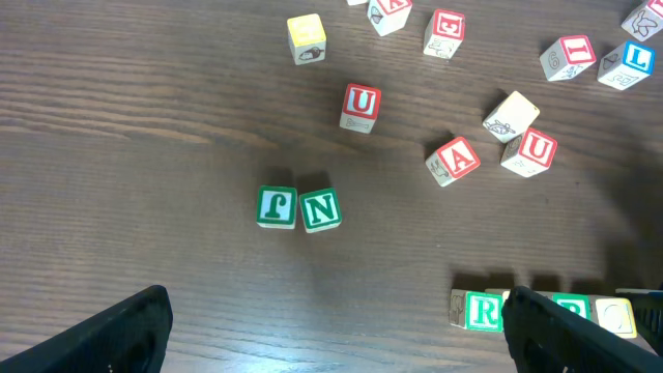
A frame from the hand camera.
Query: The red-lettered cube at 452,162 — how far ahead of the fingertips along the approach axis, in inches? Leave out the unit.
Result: 7.7
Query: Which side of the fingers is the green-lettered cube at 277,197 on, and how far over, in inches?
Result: 1.7 left
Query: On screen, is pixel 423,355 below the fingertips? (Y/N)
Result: Y
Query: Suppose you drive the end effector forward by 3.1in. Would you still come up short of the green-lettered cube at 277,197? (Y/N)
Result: Y
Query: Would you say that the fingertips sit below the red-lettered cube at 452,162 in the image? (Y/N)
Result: Y
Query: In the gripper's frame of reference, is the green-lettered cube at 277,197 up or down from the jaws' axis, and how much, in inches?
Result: 2.1 down
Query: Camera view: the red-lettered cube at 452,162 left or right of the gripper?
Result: right
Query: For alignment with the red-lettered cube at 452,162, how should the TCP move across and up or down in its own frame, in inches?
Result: 4.0 right; 1.4 down
